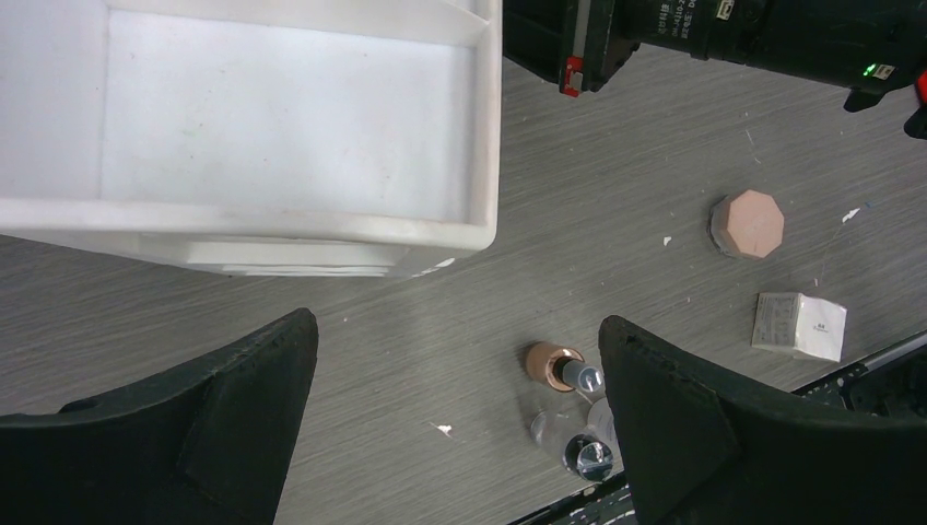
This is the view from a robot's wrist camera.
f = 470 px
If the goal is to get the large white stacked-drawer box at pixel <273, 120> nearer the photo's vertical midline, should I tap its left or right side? left
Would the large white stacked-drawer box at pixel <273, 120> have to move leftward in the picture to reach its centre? no
